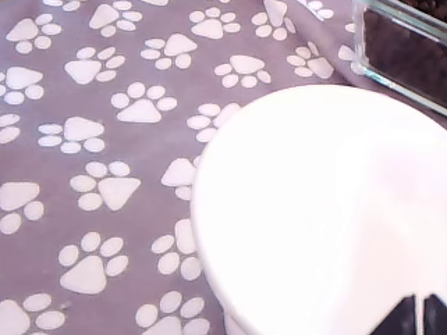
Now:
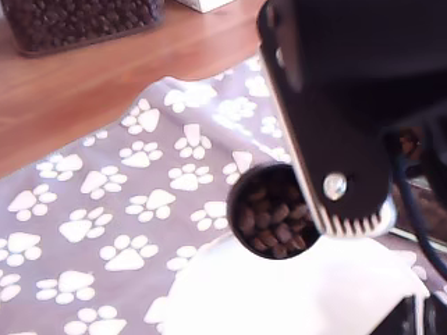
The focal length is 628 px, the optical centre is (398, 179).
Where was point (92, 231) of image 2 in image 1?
[102, 74]
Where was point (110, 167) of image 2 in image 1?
[123, 1]
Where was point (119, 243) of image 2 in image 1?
[132, 92]
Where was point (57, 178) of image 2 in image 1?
[63, 8]
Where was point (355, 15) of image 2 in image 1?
moved
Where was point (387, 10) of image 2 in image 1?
out of view
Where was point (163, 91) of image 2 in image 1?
out of view
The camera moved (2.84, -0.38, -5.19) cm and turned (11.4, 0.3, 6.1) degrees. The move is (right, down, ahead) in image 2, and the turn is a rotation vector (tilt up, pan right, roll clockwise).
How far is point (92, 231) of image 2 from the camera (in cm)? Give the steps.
Same point in image 1: (102, 74)
Lens distortion: small
Corrected for the turn = (102, 74) rotated by (-11.4, -0.3, -6.1) degrees = (98, 232)
Shift in x = 98 − 92 = 6 px, too small to triangulate
Estimated depth ≈ 42.5 cm
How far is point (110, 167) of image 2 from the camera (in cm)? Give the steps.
Same point in image 1: (123, 1)
Lens distortion: small
Corrected for the turn = (123, 1) rotated by (-11.4, -0.3, -6.1) degrees = (117, 159)
Shift in y = 159 − 167 = -8 px, too small to triangulate
Estimated depth ≈ 47.7 cm
